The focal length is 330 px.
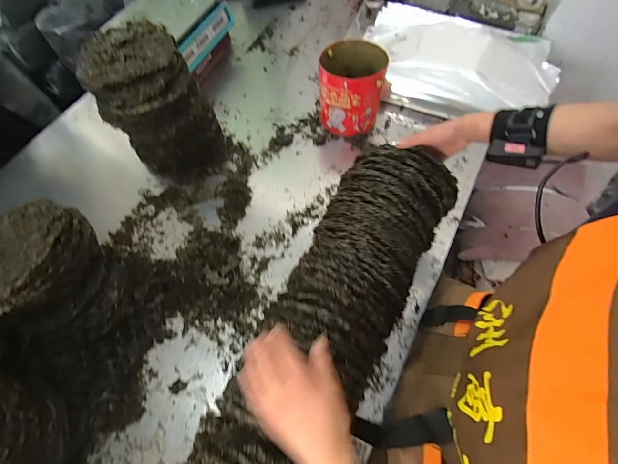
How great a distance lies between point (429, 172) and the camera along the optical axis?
0.61 metres

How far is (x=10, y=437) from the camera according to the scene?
1.507 ft

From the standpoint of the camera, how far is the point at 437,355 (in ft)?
1.54

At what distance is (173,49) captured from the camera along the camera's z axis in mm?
664

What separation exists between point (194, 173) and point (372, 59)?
56.9 centimetres

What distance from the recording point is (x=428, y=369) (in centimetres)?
45.7

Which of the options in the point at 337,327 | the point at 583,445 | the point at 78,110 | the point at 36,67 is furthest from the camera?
the point at 36,67

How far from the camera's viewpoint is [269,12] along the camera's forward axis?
48.89 inches

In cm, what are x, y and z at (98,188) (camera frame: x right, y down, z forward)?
(-69.7, -14.6, 106.4)

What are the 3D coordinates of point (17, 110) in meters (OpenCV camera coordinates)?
(-1.154, -0.481, 1.256)

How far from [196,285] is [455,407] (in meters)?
0.58

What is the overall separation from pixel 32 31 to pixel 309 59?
1.29 metres

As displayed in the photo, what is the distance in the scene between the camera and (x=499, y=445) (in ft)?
0.79

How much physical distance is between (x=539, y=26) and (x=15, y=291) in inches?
63.41

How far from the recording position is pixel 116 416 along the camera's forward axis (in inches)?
24.58

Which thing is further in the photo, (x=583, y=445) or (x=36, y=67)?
(x=36, y=67)

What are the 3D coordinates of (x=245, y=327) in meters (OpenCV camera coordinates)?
(-0.136, 0.204, 0.704)

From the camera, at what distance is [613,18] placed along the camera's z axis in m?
1.00

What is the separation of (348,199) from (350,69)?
483 millimetres

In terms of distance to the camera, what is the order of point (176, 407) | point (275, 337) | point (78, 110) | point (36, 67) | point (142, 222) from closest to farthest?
point (275, 337)
point (176, 407)
point (142, 222)
point (78, 110)
point (36, 67)

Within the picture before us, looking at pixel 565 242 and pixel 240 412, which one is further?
pixel 240 412

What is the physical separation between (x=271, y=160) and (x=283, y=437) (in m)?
0.69

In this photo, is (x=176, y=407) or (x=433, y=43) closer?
(x=176, y=407)
